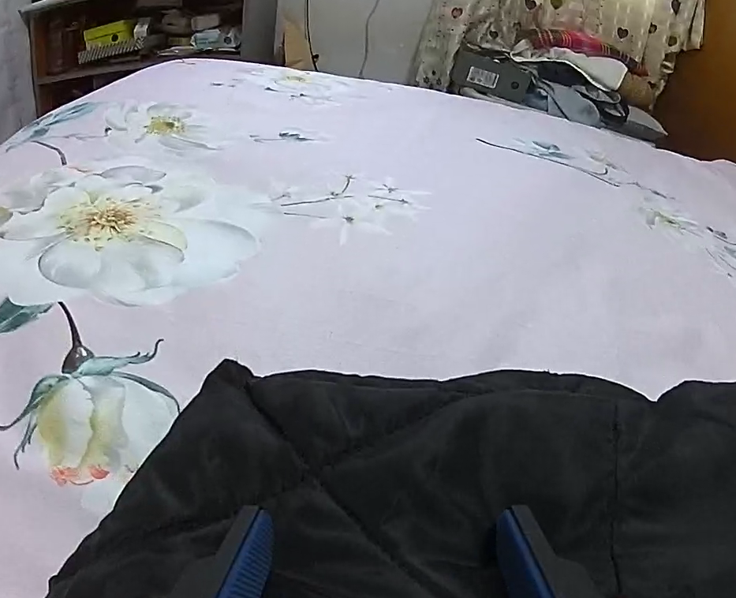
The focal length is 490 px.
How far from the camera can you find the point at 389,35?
152.1 centimetres

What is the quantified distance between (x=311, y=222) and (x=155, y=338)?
0.491ft

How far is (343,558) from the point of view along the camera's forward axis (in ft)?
0.381

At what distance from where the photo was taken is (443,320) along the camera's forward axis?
10.65 inches

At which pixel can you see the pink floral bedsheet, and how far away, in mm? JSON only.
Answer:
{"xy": [388, 259], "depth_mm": 311}

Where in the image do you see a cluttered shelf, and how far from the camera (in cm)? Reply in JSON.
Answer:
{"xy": [136, 31], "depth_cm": 113.4}

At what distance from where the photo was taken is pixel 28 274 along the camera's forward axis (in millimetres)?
229

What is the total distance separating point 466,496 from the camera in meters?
0.130

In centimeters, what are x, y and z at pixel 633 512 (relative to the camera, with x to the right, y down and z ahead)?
(9.0, 6.8, 13.5)

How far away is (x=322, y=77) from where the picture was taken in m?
0.808

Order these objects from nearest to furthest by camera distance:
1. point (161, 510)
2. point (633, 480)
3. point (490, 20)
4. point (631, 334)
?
point (161, 510), point (633, 480), point (631, 334), point (490, 20)

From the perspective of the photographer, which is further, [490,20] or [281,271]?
[490,20]

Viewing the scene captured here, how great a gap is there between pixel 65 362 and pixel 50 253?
94 millimetres

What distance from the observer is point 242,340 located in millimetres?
230

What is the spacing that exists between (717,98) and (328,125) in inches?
57.51

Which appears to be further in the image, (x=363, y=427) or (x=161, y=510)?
(x=363, y=427)

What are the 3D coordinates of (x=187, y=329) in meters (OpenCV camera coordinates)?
(-0.089, 0.013, 0.227)

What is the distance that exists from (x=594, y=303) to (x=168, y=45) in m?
1.386

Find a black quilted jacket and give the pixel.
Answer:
(544,520)

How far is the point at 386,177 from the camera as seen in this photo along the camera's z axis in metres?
0.428
